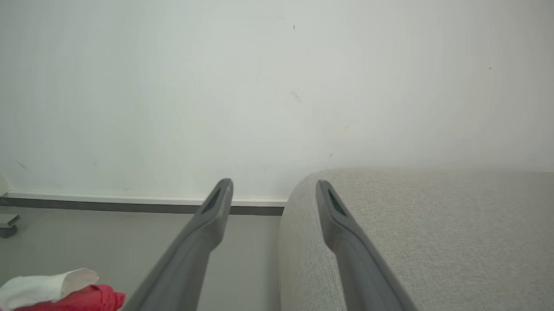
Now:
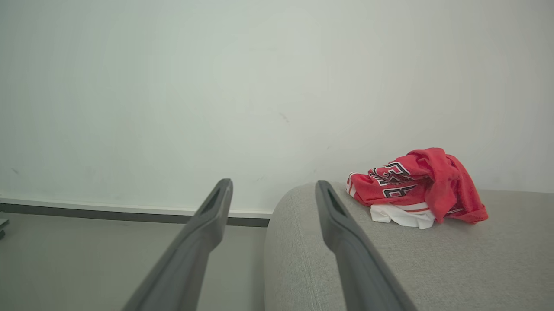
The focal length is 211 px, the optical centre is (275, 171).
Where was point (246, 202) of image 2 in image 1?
[257, 191]
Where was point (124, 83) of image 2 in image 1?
[120, 65]
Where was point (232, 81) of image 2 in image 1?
[237, 57]
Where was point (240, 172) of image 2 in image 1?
[250, 158]
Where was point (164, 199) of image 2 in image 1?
[172, 189]
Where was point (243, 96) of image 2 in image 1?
[250, 74]
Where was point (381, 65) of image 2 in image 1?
[407, 30]
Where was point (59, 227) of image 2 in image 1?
[70, 220]
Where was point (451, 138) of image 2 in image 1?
[486, 114]
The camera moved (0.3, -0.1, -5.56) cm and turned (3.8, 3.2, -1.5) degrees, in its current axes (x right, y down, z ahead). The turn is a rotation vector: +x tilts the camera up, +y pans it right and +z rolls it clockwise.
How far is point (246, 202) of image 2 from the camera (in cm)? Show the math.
Same point in image 1: (257, 191)
Lens distortion: small
With the camera's turn undone = (257, 191) rotated by (-3.8, -3.2, 1.5) degrees = (244, 205)
Shift in y = 205 - 202 = 3 px, too small to triangulate
Depth by eye ≈ 78.6 cm
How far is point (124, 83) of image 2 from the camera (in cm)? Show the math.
Same point in image 1: (120, 65)
Lens distortion: small
With the camera's turn undone = (120, 65) rotated by (-3.8, -3.2, 1.5) degrees = (109, 74)
Shift in x = 109 - 124 = -15 px
Pixels from centre = 109 - 275 = -166 px
Depth = (focal length · move right - pixels from centre · move ahead) / shift = (211 · 0.3 - (-166) · (-5.56)) / (-15) = (63.3 - 922.96) / (-15) = -859.66 / (-15) = 57.3 cm
